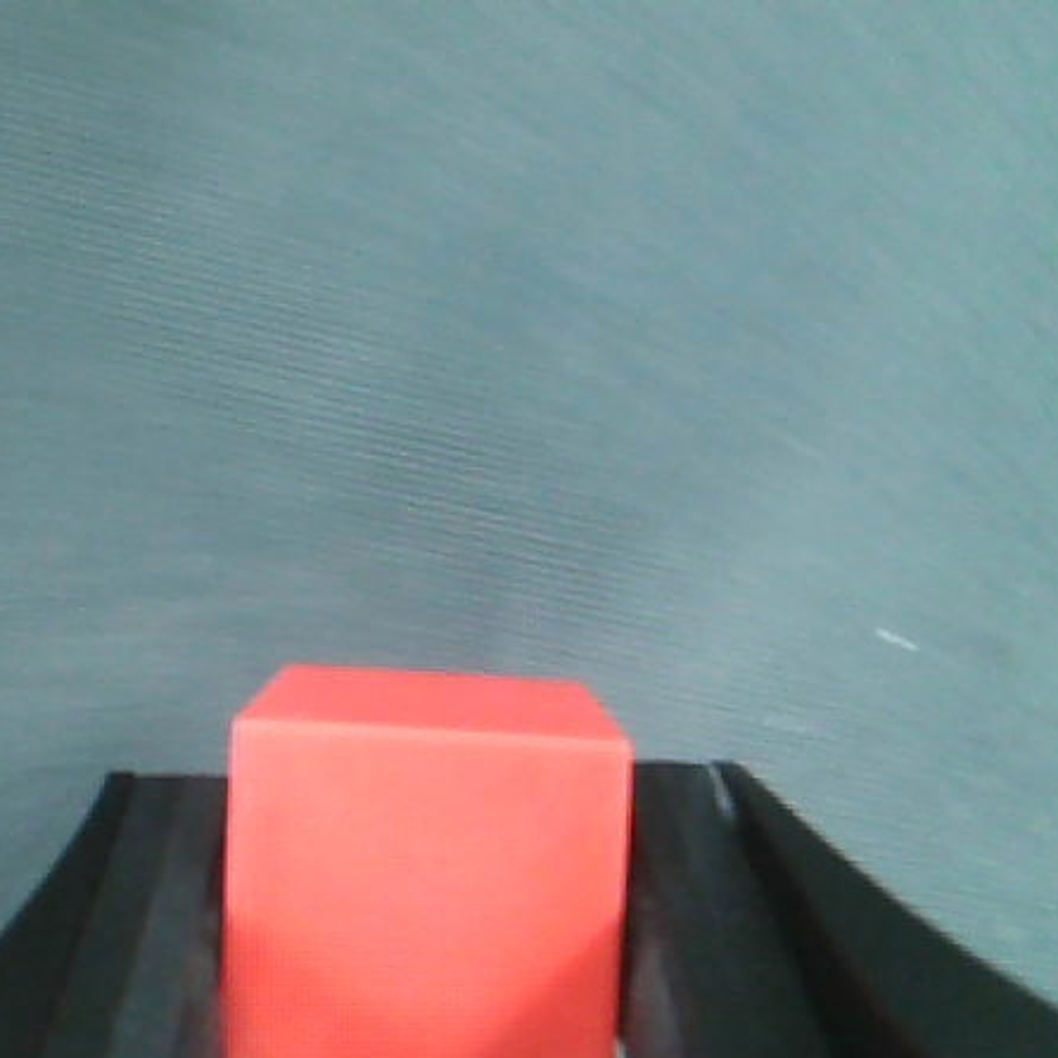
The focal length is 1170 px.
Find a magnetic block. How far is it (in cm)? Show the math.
Location: (430, 890)
Endpoints: (224, 888), (624, 908)
Size in pixels = sqrt((624 - 224)^2 + (908 - 888)^2) = 400 px
Real size: about 3.4 cm
Distance from the camera = focal length * real size / size in pixels = 1170 * 3.4 / 400 = 9.9 cm
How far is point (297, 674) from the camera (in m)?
0.122
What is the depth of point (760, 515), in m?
0.165
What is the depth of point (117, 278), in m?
0.154
